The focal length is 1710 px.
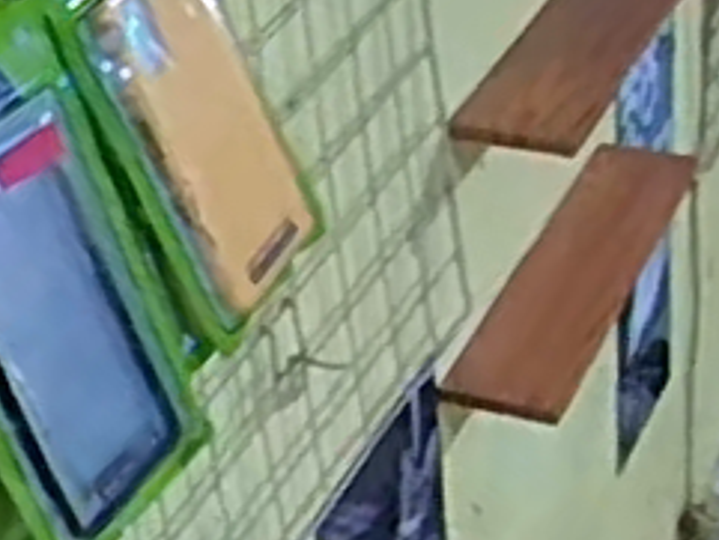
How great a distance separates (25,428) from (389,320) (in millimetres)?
589

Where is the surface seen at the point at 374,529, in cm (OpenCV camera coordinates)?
(1.1, 19.5, 128.8)

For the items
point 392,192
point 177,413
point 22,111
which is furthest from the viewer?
point 392,192

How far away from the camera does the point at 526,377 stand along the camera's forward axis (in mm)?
1731

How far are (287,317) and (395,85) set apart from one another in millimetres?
210

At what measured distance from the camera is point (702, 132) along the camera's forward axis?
2.079m

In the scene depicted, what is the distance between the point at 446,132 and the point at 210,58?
0.499 m

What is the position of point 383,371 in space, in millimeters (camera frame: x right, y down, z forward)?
(17, 73, 1230)

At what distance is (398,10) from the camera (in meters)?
1.162

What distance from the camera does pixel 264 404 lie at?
1054mm

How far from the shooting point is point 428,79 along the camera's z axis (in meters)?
1.217

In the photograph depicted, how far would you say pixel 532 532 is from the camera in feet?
7.575

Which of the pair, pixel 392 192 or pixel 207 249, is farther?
pixel 392 192

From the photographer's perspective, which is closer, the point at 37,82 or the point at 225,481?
the point at 37,82

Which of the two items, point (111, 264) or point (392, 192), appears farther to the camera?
point (392, 192)

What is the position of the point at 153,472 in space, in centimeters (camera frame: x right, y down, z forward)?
(-8.6, 8.5, 71.5)

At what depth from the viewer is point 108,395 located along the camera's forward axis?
69.5 centimetres

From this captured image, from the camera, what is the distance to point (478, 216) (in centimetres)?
130.6

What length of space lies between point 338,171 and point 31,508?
1.676 feet

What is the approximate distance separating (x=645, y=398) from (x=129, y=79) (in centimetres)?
157.2

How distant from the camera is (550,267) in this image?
5.500 feet

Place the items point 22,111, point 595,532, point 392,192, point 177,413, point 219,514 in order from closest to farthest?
point 22,111
point 177,413
point 219,514
point 392,192
point 595,532

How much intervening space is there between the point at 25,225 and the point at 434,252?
2.126 ft
